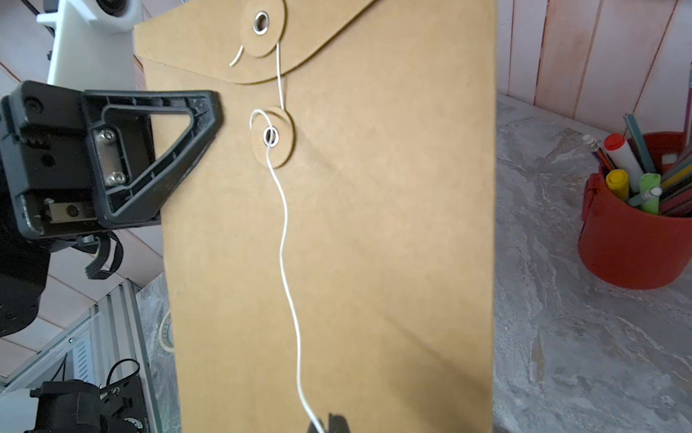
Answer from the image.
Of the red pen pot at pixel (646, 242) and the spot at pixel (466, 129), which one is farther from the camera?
the red pen pot at pixel (646, 242)

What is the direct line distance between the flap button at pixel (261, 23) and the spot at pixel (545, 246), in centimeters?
approx. 41.4 centimeters

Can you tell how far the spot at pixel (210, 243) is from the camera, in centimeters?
approx. 16.7 centimeters

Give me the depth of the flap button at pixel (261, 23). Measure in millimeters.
approx. 143 millimeters

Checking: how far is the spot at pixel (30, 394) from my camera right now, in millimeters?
approx. 336 millimeters

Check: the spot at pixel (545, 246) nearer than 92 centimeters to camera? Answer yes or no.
yes

